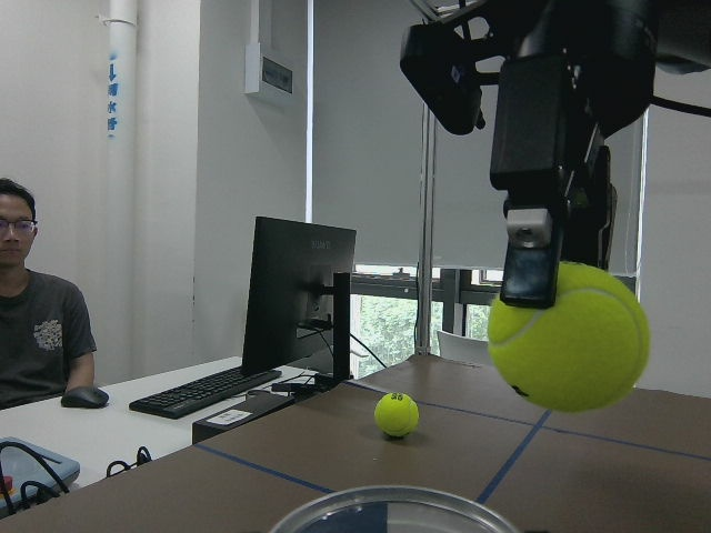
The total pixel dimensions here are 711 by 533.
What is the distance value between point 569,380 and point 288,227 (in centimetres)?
93.4

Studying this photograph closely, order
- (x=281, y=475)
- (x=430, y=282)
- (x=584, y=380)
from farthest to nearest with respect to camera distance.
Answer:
(x=430, y=282) → (x=281, y=475) → (x=584, y=380)

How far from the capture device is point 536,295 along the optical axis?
20.5 cm

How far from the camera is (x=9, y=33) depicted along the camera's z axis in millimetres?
2188

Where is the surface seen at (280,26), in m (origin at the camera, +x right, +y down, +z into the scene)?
(-0.404, -1.306, 2.773)

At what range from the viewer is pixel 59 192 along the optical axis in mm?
2422

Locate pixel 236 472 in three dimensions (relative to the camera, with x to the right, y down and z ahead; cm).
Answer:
(-15.2, 26.0, 65.7)

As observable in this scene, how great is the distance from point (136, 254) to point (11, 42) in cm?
103.6

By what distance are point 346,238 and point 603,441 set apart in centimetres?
81.2

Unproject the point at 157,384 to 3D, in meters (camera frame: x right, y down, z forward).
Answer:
(-0.538, 0.315, 1.398)

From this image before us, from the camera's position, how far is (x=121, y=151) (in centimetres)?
235.8

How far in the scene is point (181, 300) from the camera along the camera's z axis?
234.8 centimetres

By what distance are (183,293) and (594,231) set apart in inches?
89.00

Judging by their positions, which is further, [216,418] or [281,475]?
[216,418]

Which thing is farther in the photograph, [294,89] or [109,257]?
[294,89]

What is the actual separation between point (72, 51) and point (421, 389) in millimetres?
2371

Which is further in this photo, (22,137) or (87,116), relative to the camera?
(87,116)

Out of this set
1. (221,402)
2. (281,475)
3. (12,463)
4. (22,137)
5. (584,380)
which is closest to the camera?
(584,380)

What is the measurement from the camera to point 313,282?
1.239 metres

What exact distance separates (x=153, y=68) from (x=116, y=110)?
26.3 cm

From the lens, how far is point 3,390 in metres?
1.472

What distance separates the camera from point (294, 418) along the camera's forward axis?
2.851 feet

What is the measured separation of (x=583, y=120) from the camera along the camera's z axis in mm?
234
